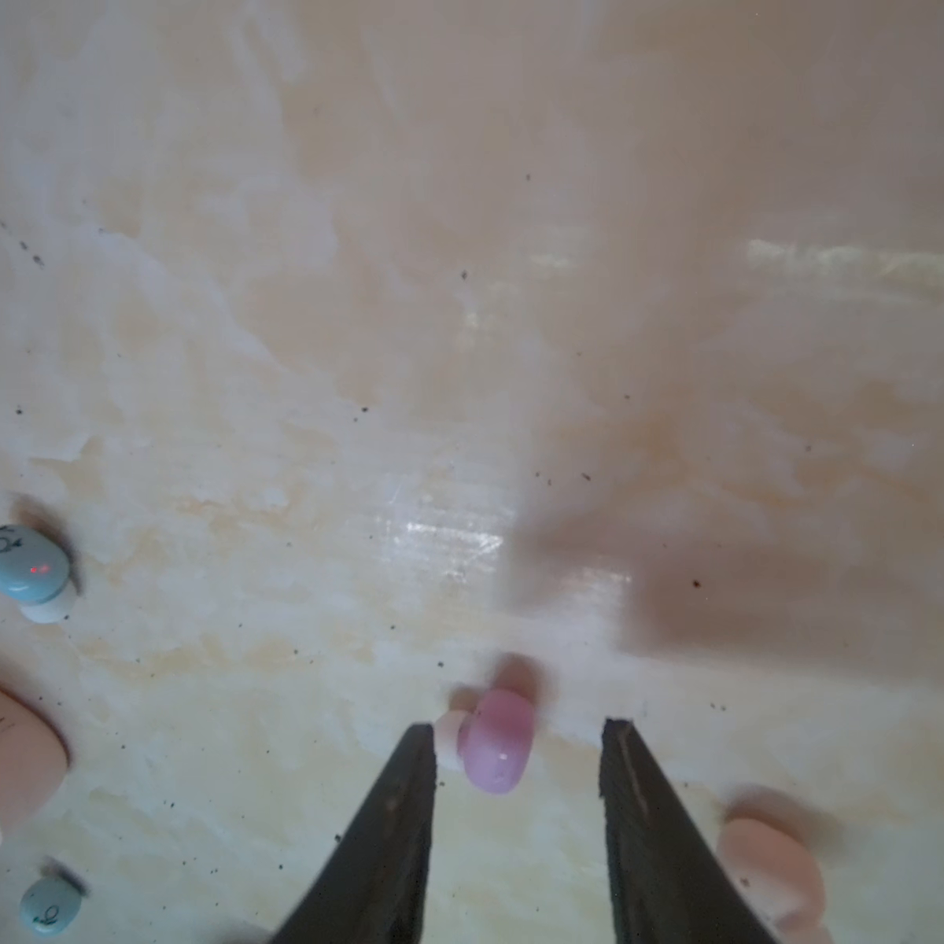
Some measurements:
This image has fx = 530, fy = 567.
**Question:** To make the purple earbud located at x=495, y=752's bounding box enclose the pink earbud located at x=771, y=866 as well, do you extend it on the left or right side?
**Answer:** right

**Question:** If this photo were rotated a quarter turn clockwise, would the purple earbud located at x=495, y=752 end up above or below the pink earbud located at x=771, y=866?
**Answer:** above

